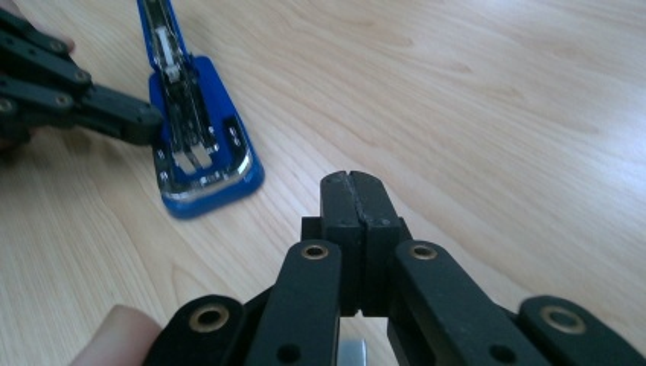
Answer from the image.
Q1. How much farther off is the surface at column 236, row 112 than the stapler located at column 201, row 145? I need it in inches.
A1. 1.3 inches

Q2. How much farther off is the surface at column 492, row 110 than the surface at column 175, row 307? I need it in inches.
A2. 2.0 inches

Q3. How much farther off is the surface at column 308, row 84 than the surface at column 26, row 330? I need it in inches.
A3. 3.1 inches

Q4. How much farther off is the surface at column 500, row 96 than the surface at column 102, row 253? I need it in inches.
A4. 1.4 inches

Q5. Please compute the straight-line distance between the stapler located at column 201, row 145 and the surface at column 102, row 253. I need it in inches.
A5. 3.1 inches

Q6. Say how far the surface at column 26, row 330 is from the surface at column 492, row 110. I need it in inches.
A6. 11.0 inches

